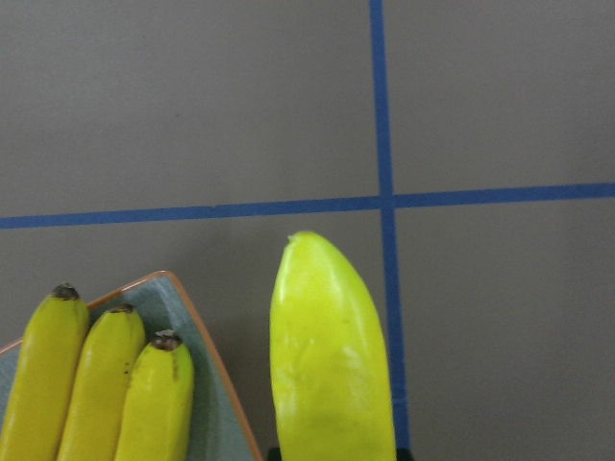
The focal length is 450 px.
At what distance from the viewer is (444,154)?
0.306 m

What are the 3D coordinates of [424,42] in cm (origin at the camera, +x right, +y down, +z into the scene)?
(8.3, -13.5, 31.7)

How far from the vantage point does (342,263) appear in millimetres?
161

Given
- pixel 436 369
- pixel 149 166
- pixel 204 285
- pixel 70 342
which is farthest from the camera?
pixel 149 166

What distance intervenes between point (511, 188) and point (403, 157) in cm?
7.4

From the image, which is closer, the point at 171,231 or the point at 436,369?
the point at 436,369

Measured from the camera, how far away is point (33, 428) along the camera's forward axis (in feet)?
0.817

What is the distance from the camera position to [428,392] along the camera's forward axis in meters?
0.292

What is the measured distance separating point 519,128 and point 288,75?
17.1 cm

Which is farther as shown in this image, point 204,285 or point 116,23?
point 116,23

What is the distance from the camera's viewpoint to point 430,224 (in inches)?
11.94

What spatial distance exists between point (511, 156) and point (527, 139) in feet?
0.046

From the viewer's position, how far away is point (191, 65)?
0.371m

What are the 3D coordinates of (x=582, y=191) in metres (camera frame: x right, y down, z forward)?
(0.173, -0.026, 0.279)

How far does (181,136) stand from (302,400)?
0.911 ft

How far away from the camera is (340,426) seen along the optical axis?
13.9 cm

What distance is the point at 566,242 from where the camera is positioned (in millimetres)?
279

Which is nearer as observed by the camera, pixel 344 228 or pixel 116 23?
pixel 344 228

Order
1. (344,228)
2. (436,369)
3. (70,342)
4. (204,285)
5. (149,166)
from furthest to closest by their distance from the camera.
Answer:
1. (149,166)
2. (204,285)
3. (344,228)
4. (436,369)
5. (70,342)

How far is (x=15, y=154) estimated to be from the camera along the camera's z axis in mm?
415

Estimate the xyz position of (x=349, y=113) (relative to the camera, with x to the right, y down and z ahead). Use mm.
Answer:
(31, -87, 327)

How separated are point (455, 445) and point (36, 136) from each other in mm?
430

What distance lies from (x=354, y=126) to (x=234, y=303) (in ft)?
0.522
